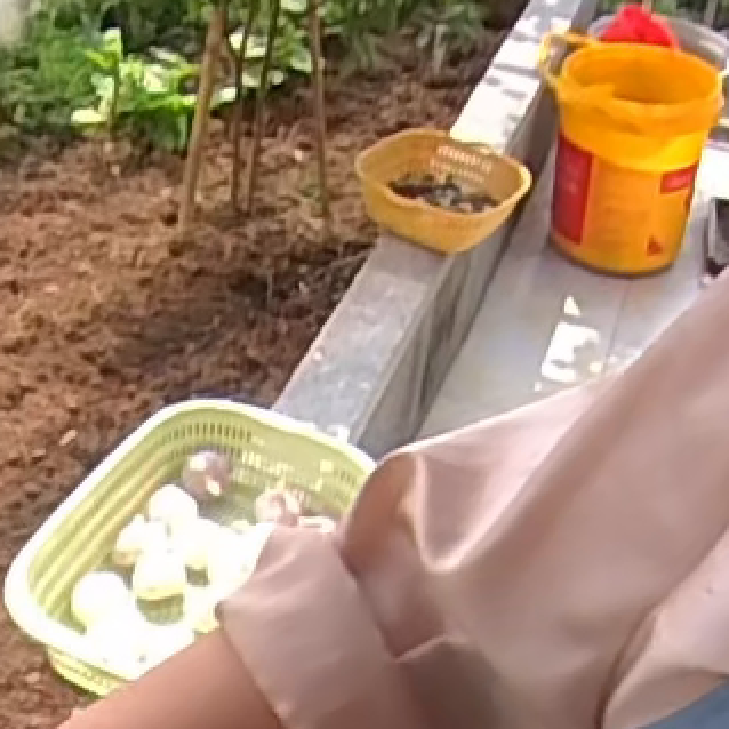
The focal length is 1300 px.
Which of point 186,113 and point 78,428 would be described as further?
point 186,113

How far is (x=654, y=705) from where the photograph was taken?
1.036 ft

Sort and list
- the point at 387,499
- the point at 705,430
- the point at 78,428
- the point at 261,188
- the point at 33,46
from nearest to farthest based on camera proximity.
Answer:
the point at 705,430, the point at 387,499, the point at 78,428, the point at 261,188, the point at 33,46

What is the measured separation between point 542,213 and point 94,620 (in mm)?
1377

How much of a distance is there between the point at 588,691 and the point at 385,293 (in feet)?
4.198

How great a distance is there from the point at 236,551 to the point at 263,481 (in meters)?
0.092

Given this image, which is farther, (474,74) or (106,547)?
(474,74)

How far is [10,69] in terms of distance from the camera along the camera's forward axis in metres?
2.238

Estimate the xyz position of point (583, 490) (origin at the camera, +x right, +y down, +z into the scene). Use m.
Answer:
(0.059, 0.034, 0.348)

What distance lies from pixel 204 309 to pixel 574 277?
740mm

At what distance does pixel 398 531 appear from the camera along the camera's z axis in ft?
1.297

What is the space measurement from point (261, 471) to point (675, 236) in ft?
3.806

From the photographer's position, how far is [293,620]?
1.221ft

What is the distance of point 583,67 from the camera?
221.8 centimetres

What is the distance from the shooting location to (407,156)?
5.868ft

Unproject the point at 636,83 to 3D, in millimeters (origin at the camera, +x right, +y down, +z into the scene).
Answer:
(480, -496, 2288)

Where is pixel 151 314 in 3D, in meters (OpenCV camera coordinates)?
(-0.289, -0.069, 1.767)

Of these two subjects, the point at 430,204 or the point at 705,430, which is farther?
the point at 430,204

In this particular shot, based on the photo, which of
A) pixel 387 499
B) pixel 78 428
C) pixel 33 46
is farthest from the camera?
pixel 33 46

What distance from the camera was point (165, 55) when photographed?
7.027 feet

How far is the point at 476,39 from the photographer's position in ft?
7.638

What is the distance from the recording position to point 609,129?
82.20 inches

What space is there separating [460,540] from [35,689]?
105.8 cm
